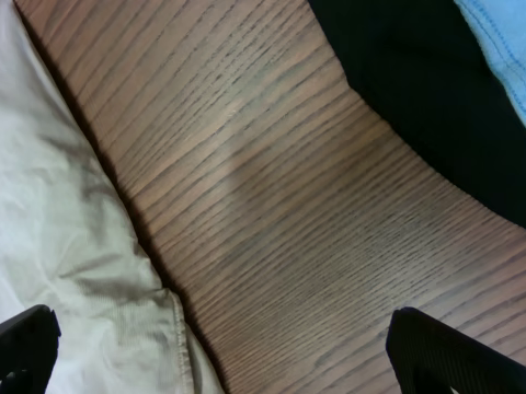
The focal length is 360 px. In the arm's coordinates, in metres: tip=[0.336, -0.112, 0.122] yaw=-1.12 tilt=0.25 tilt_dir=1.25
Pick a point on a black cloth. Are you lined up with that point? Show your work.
Black cloth: at (445, 109)
Spot straight below the gripper: (262, 199)
Offset right in the image ≈ 0.093 m
Offset up in the image ≈ 0.055 m
Image right, in the arm's axes = (cos(yaw), sin(yaw)) = (cos(-1.12), sin(-1.12)) = (0.436, -0.900)
Image up, in the arm's axes = (-sin(yaw), cos(yaw)) = (0.900, 0.436)
Move = offset right * image right + offset up * image up = 0.093 * (0.436, -0.900) + 0.055 * (0.900, 0.436) = (0.090, -0.060) m
Target = tip + move = (0.336, -0.112) + (0.090, -0.060) = (0.426, -0.172) m
Distance to move = sqrt(0.090^2 + (-0.060)^2) = 0.108 m
Lined up (within 0.02 m)? 0.108 >= 0.02, so no
